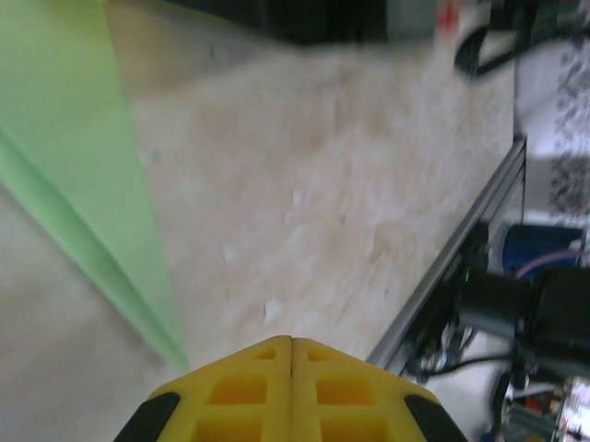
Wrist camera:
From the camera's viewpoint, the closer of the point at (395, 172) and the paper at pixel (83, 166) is the paper at pixel (83, 166).
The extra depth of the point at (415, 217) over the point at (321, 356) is 211 mm.
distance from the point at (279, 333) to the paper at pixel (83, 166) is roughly 123 mm
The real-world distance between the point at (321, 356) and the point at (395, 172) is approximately 199 mm.
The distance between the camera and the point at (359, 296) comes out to 244 mm.
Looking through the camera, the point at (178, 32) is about 125 mm away.
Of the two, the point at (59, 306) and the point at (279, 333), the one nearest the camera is the point at (59, 306).
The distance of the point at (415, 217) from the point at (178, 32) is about 227 mm.
